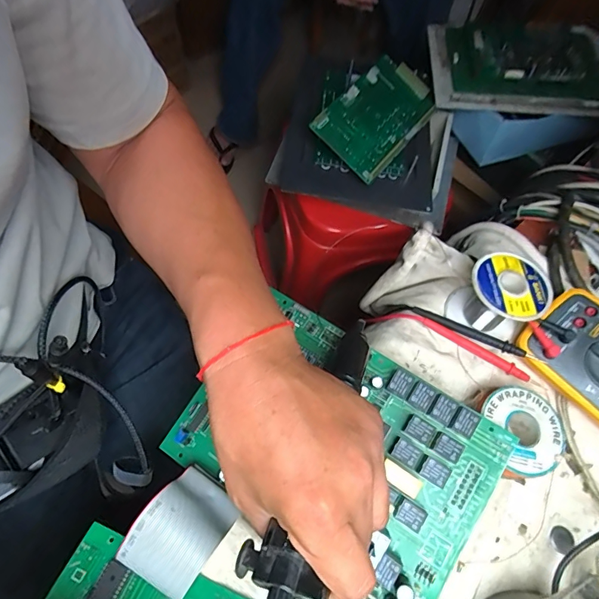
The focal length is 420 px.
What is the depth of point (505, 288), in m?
0.340
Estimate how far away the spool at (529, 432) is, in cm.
33.3
